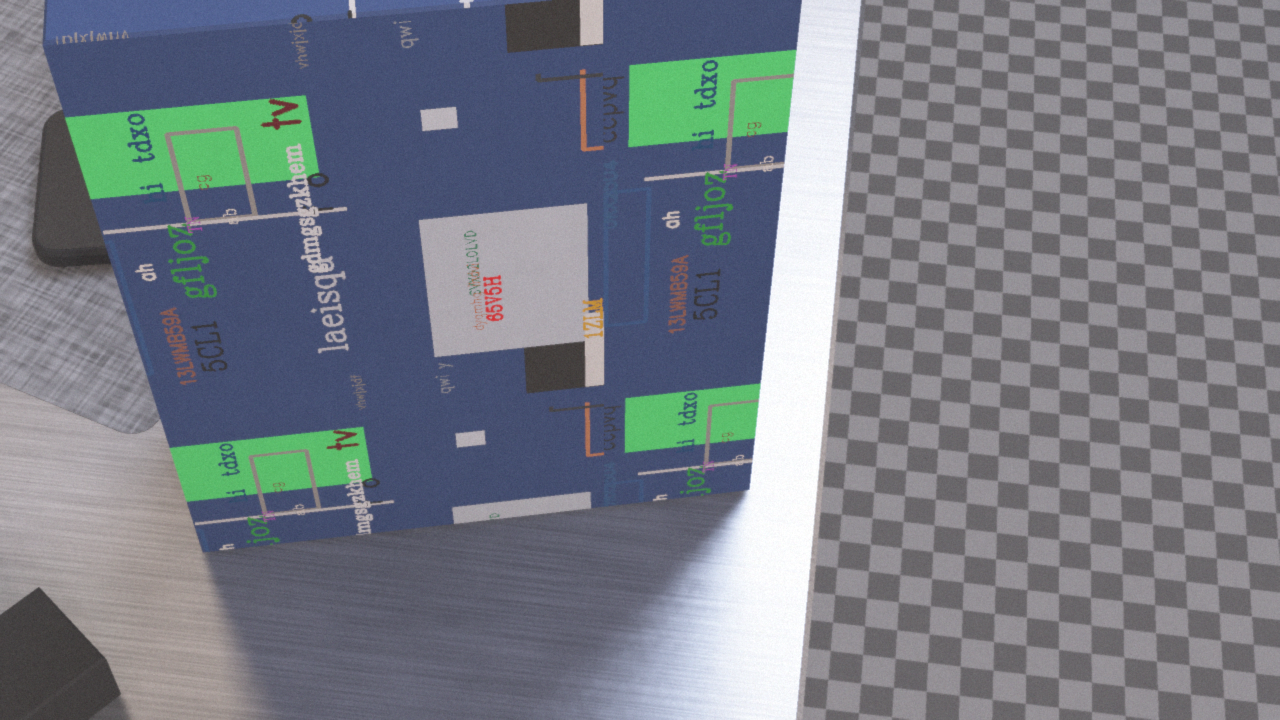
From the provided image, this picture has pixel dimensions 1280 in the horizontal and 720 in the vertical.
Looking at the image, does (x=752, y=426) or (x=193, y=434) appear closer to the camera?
(x=193, y=434)

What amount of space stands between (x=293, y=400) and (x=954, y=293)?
100.0 cm

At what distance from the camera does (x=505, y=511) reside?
1.973 feet

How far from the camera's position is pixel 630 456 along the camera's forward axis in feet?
1.926

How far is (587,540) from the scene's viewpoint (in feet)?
1.971

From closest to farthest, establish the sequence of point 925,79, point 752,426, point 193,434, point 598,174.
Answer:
1. point 598,174
2. point 193,434
3. point 752,426
4. point 925,79

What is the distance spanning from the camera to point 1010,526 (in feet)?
4.460

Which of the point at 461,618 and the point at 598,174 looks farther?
the point at 461,618

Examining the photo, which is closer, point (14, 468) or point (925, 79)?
point (14, 468)

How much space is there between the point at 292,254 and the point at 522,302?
0.209 ft

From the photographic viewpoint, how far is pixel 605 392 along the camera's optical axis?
22.01 inches

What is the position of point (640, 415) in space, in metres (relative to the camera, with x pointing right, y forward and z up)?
(0.000, 0.571, -0.016)

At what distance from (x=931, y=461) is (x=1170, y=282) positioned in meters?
0.256

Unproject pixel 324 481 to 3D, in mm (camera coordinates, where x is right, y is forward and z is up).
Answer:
(-92, 575, -35)

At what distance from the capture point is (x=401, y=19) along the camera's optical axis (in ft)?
1.428

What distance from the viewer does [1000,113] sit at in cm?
159.6

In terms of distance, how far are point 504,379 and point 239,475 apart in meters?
0.084

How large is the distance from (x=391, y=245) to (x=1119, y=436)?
3.282ft

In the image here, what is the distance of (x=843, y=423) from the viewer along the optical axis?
4.625ft

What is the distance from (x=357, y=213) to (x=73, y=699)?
0.171 metres

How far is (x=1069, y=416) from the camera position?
1.416m

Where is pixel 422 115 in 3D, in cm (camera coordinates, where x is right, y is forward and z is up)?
(-5.1, 46.0, 5.7)

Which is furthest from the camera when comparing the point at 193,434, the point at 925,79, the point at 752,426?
the point at 925,79
